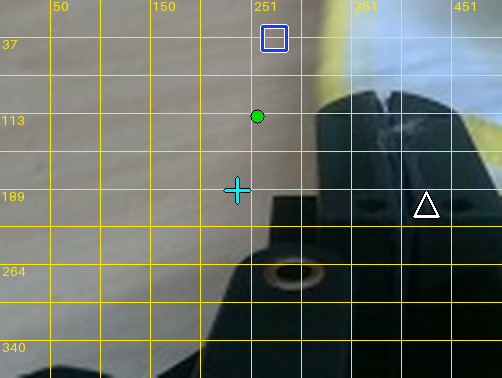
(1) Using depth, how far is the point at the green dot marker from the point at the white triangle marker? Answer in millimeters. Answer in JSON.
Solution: {"value_mm": 140}
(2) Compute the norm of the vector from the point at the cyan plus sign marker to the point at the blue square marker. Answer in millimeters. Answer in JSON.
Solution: {"value_mm": 62}
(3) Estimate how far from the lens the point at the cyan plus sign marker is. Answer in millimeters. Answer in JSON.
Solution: {"value_mm": 200}
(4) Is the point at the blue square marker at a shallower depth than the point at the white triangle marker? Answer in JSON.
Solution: {"value": false}
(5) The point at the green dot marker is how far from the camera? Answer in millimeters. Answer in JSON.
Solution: {"value_mm": 217}
